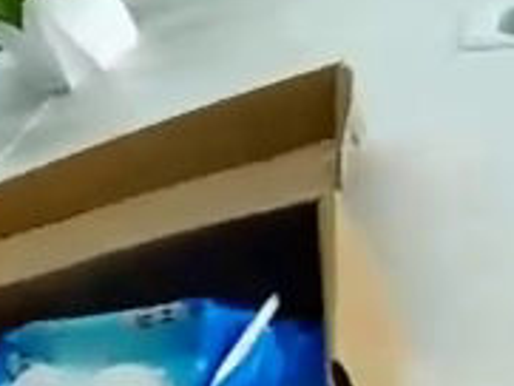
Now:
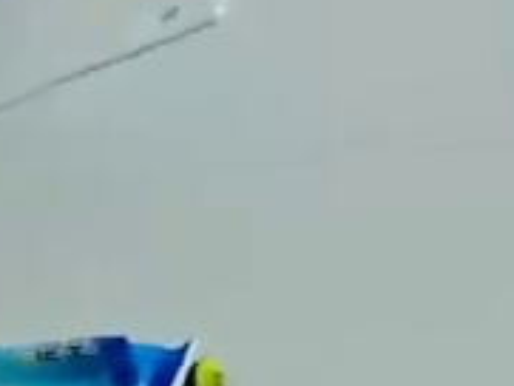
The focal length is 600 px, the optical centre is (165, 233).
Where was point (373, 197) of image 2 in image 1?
out of view
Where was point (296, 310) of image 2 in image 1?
out of view
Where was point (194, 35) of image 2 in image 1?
out of view
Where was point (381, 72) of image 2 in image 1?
out of view
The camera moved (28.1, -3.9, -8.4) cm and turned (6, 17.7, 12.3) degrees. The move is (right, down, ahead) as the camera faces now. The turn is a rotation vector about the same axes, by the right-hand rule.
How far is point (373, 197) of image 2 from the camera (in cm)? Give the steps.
Match in image 1: out of view, so can't triangulate
Estimated depth ≈ 21.1 cm
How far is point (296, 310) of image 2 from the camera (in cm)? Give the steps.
Match in image 1: out of view, so can't triangulate
Estimated depth ≈ 19.5 cm
